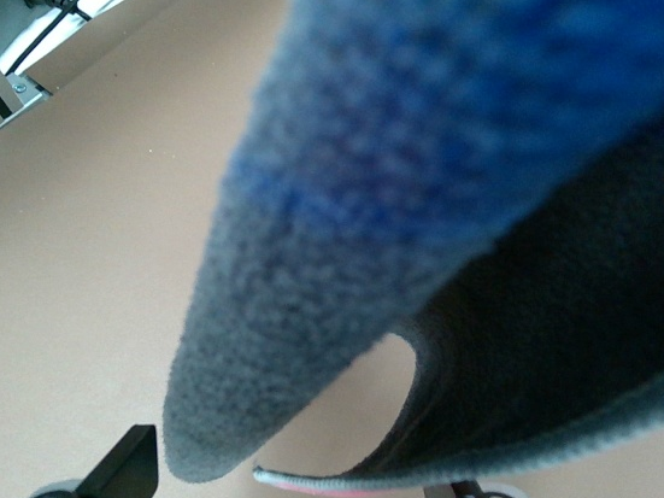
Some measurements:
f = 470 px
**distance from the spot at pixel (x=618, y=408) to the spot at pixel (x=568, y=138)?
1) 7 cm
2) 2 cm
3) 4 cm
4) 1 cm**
3

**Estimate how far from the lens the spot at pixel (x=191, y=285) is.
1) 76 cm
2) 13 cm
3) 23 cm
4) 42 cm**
4

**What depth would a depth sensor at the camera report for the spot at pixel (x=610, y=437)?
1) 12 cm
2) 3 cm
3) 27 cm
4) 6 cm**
4

